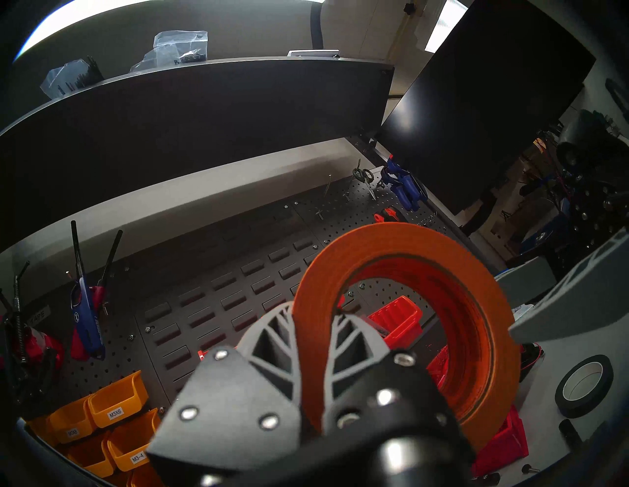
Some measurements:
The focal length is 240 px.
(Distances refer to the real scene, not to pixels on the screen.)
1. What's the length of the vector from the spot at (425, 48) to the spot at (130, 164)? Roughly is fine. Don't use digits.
One thousand two hundred twenty-six millimetres.
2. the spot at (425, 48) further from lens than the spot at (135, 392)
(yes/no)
Yes.
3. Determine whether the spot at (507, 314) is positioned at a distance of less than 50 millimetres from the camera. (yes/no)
No.
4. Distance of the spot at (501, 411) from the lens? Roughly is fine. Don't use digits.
Ninety-two millimetres.
